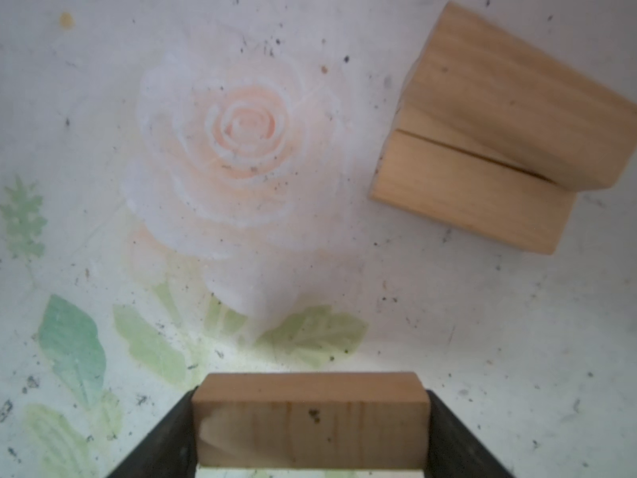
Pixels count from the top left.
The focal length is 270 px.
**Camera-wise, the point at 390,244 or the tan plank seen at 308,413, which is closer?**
tan plank seen at 308,413

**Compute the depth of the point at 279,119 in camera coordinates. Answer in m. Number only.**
0.12

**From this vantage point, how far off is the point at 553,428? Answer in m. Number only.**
0.13

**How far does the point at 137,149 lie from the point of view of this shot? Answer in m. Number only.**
0.12

